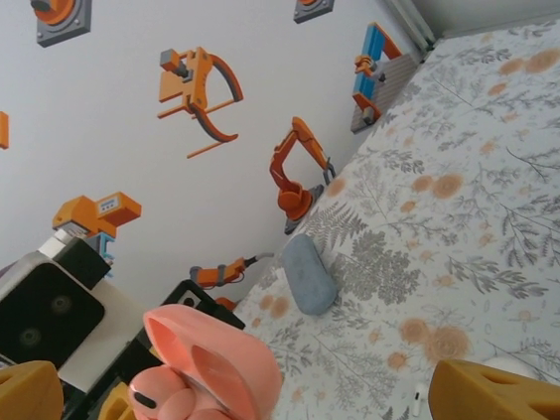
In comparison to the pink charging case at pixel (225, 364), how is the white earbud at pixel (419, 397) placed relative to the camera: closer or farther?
farther
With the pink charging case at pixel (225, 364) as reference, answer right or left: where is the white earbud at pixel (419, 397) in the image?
right
